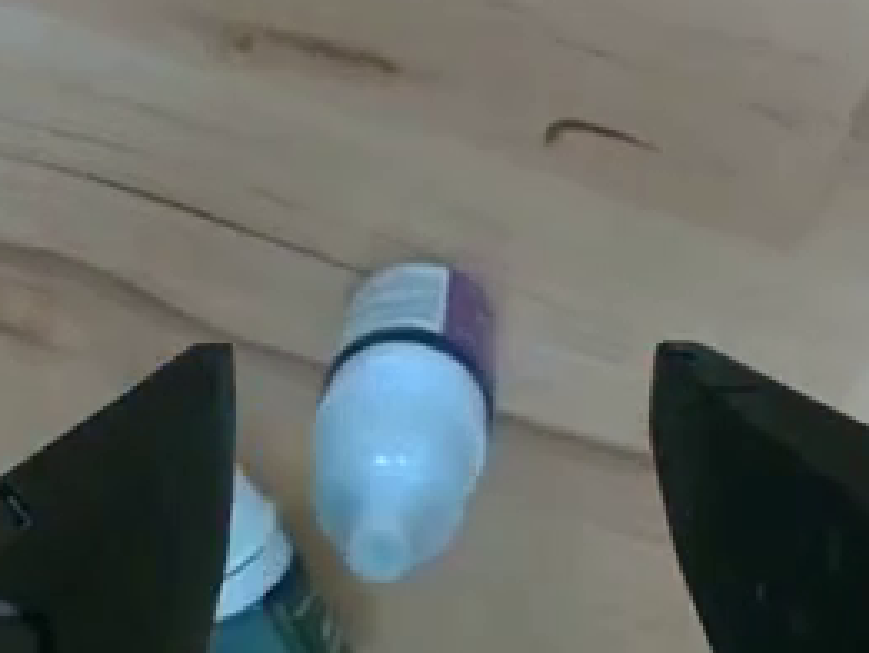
The bottle seen at (411, 384) has a width of 17 mm.
In this image, the depth of the bottle seen at (411, 384) is roughly 106 mm.
